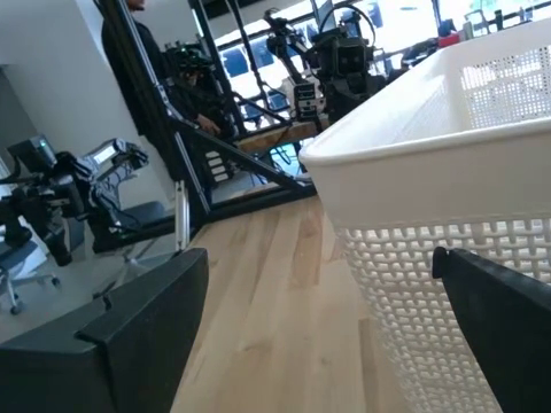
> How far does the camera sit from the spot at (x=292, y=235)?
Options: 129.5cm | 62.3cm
62.3cm
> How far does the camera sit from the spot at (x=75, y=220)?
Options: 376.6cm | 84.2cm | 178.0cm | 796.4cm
84.2cm
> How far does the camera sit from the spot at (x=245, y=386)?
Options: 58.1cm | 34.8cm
34.8cm
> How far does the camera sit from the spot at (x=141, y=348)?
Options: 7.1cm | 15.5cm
7.1cm
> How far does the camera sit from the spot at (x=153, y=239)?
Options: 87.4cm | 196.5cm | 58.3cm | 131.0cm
87.4cm
